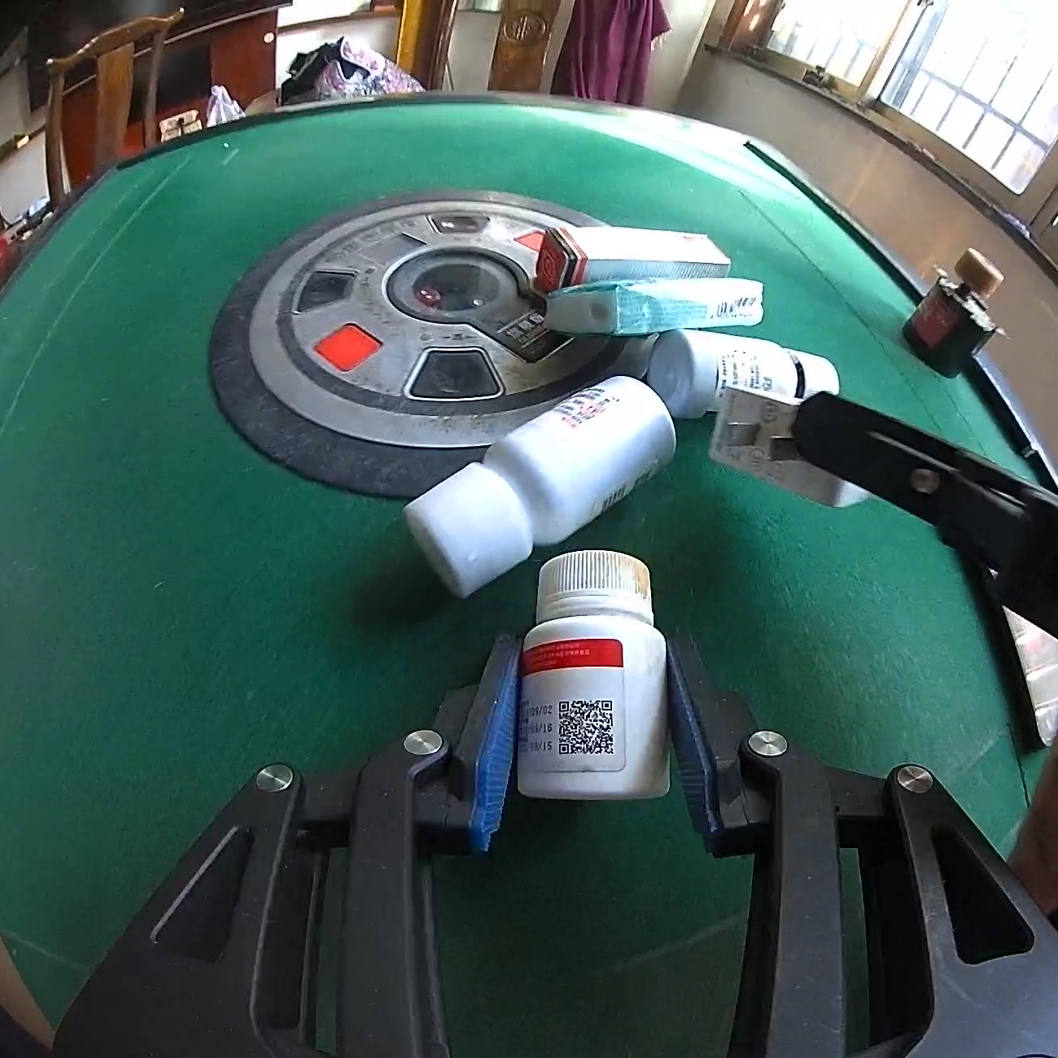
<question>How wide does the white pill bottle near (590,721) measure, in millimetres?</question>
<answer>30mm</answer>
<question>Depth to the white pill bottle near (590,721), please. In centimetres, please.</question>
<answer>9.5cm</answer>
